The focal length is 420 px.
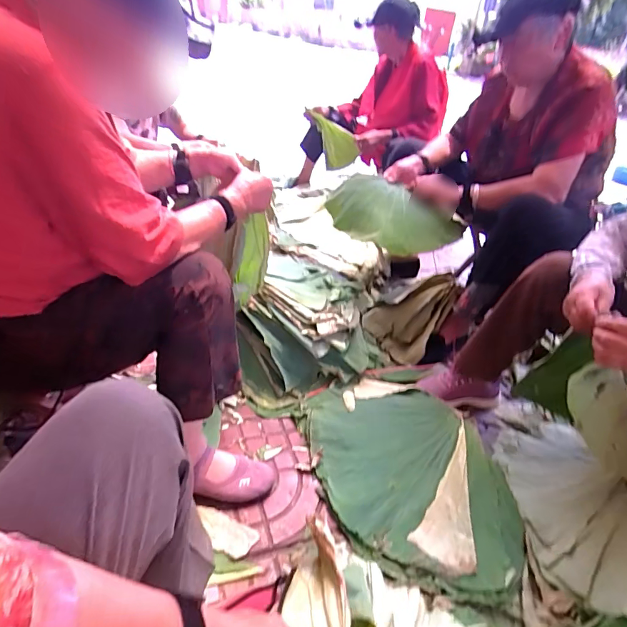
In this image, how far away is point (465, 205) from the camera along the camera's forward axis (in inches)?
46.29

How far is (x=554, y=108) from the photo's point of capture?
106.4 cm

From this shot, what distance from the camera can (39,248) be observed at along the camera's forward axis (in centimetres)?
60.1

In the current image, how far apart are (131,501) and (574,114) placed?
1.238m

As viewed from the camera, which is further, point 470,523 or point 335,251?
point 335,251

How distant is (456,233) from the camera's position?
1.138 meters

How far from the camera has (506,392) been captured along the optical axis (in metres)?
1.126

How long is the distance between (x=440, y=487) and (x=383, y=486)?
11.0 cm

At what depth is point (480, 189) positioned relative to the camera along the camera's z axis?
113.7 cm

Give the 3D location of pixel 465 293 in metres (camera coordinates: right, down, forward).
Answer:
(0.402, -0.052, 1.108)

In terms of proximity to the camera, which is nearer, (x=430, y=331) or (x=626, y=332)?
(x=626, y=332)

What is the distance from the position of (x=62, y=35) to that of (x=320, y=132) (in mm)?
1350

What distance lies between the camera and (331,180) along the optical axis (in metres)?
2.121

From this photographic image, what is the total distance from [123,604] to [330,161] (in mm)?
2011

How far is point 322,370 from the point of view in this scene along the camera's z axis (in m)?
1.055

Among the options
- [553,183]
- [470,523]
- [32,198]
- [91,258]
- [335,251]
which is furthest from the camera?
[335,251]

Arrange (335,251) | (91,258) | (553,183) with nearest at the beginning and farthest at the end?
(91,258) → (553,183) → (335,251)

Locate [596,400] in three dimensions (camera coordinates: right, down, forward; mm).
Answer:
(456, 140, 673)

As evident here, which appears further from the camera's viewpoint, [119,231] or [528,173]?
[528,173]

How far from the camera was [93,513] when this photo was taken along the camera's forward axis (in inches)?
13.52

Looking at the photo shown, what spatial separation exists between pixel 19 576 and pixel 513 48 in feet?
4.429

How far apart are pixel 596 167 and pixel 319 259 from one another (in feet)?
2.660

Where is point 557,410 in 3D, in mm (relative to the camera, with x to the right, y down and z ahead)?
(467, 185, 801)
